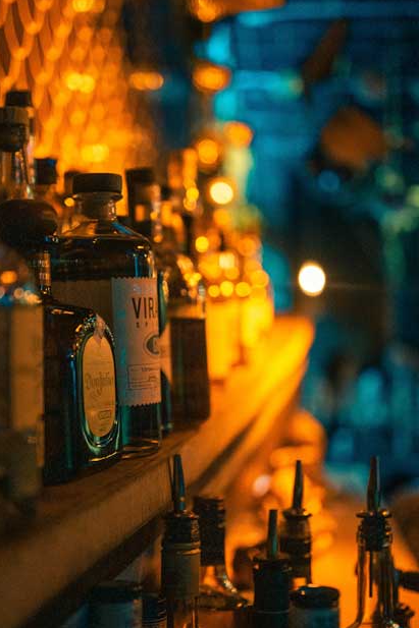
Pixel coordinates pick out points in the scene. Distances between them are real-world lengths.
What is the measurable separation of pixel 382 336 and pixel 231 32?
2198 mm

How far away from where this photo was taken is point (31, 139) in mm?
1028

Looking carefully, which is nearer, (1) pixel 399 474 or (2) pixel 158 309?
(2) pixel 158 309

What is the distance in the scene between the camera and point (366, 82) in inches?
231

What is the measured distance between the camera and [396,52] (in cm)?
614

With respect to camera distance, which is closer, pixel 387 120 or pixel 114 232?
pixel 114 232

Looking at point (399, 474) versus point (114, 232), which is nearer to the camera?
point (114, 232)

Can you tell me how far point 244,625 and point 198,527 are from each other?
0.18m

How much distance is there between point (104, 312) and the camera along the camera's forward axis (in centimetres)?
93

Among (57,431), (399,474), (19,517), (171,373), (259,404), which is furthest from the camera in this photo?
(399,474)

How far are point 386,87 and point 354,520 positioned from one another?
431cm

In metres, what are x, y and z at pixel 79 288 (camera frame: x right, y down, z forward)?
(-0.12, -0.02, 0.95)

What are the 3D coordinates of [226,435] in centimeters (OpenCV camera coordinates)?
(2, 16, 138)

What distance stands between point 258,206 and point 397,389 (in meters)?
1.41

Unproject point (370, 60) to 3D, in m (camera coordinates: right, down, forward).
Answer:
(0.94, -1.48, 6.21)

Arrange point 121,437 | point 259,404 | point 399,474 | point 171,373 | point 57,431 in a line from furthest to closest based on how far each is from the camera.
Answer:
1. point 399,474
2. point 259,404
3. point 171,373
4. point 121,437
5. point 57,431

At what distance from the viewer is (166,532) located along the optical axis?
89 centimetres

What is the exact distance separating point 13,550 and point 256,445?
1290 mm

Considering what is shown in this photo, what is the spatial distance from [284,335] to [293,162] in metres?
3.65

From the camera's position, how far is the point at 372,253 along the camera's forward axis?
256 inches

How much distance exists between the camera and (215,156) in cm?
256

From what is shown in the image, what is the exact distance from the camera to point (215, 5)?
254cm

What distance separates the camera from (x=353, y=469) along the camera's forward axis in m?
5.62
